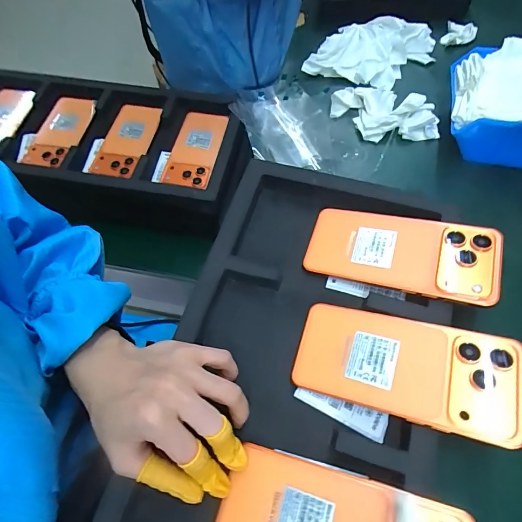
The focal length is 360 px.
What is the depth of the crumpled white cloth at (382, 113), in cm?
45.0
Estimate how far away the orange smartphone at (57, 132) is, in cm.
58.0
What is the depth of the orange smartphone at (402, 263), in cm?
33.3
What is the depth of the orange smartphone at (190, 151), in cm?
57.0
